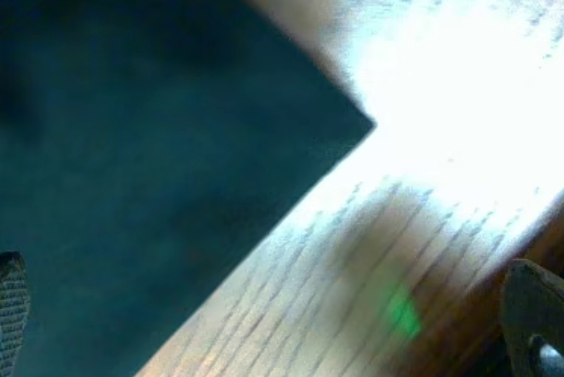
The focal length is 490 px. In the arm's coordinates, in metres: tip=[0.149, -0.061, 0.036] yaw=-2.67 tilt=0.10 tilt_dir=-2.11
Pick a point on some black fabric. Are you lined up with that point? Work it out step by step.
Black fabric: at (52, 105)
Where the gripper would land: (251, 174)
Gap right in the image ≈ -0.052 m
Gap up in the image ≈ 0.023 m
Image right, in the arm's axes = (cos(yaw), sin(yaw)) = (cos(-2.67), sin(-2.67)) = (-0.891, -0.454)
Image up, in the arm's axes = (-sin(yaw), cos(yaw)) = (0.454, -0.891)
Move = gap right × image right + gap up × image up = -0.052 × (-0.891, -0.454) + 0.023 × (0.454, -0.891) = (0.057, 0.003) m
Target = tip + move = (0.149, -0.061) + (0.057, 0.003) = (0.206, -0.058) m
Distance to move = √(0.057² + 0.003²) = 0.057 m
Lined up (within 0.02 m)? 0.057 ≥ 0.02, so no
